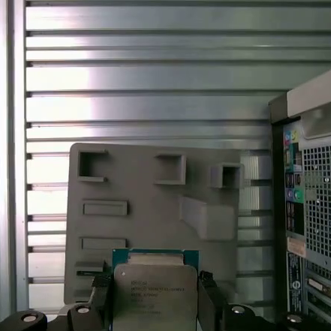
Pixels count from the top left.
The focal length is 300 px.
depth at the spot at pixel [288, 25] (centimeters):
42
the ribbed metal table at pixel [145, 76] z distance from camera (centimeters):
39
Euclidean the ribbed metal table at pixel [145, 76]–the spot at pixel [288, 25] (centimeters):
21
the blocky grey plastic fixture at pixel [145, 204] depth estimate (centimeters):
38
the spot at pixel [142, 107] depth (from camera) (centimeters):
39
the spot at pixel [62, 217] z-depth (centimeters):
37
